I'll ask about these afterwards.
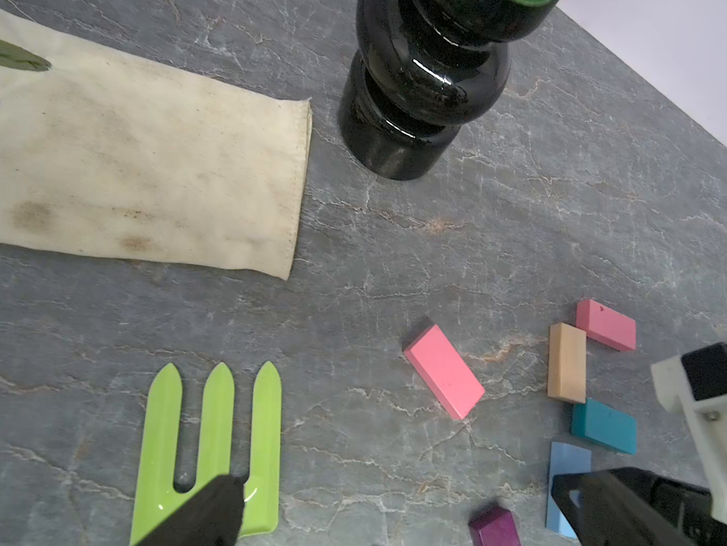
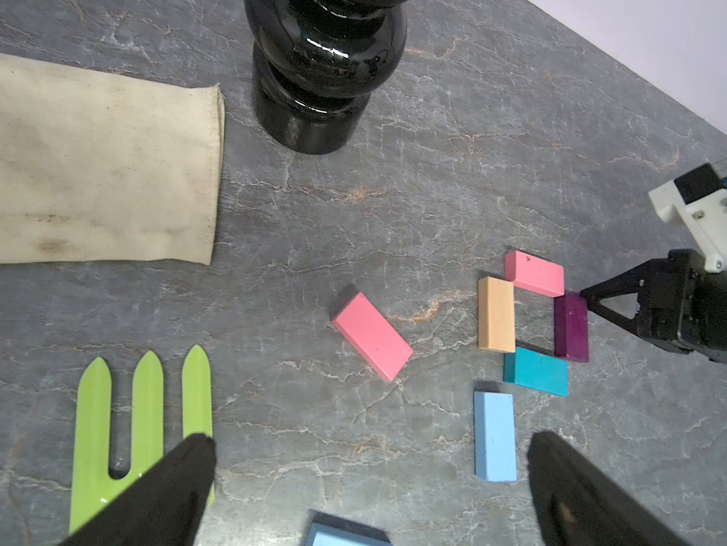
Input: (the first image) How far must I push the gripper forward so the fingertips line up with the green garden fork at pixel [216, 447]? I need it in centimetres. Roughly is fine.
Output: 8 cm
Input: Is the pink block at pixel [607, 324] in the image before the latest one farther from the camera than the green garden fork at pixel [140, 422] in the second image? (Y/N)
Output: Y
